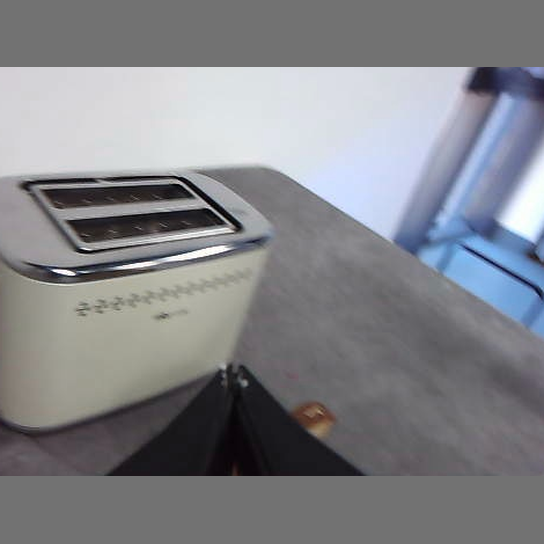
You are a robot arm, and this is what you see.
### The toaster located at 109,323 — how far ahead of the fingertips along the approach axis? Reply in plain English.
The remaining forward travel before the fingers are even with the toaster located at 109,323 is 257 mm.

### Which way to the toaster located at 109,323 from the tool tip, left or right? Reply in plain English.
In this image, the toaster located at 109,323 sits on the gripper's left.

